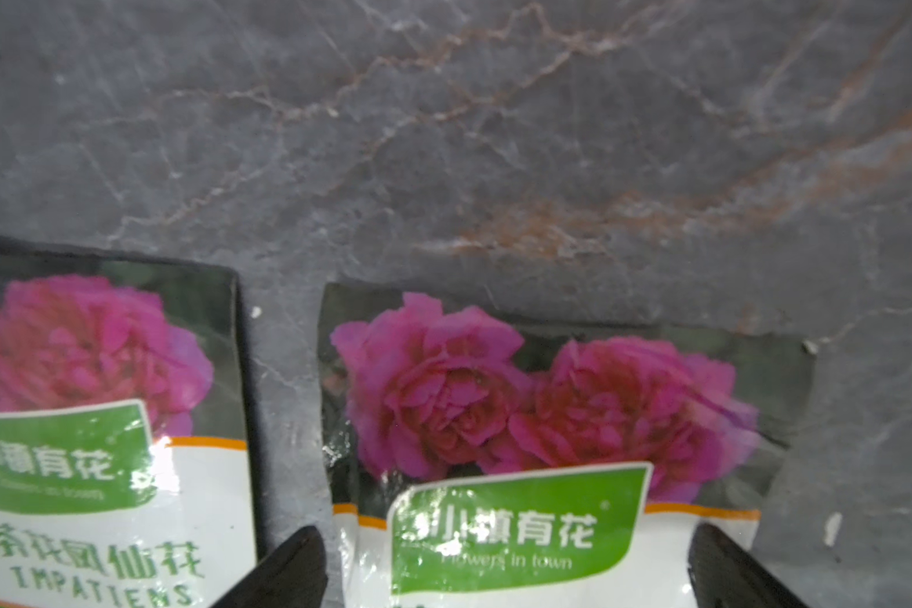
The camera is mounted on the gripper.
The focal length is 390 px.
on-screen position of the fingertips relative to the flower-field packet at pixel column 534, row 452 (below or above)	below
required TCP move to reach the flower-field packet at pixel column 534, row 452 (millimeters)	5 to the right, 28 up, 0 forward
